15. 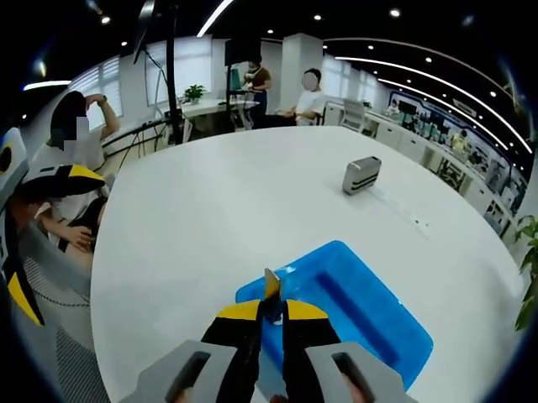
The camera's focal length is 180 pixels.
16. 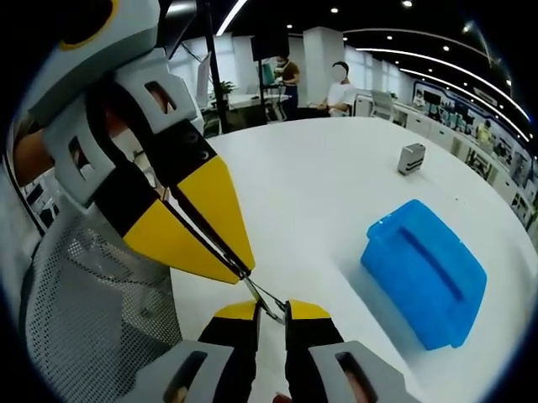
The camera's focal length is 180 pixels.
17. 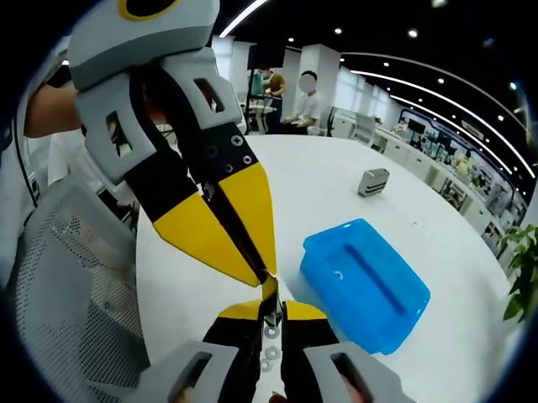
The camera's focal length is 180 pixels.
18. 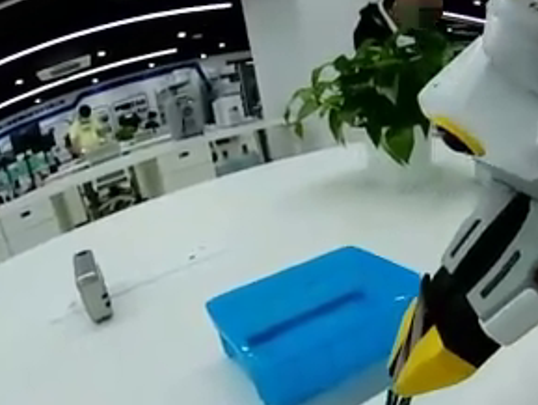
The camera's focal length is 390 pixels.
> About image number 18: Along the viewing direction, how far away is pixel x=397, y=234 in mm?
545
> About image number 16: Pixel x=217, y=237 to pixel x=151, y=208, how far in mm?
28
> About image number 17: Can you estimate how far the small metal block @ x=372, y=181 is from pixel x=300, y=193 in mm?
192
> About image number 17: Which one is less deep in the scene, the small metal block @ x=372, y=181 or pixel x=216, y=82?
pixel x=216, y=82
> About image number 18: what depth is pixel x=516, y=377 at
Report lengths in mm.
240
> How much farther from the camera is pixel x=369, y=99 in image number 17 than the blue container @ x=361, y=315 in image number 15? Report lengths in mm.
3690
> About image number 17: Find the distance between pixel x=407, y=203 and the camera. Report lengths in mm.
441
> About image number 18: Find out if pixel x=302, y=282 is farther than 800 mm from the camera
nope
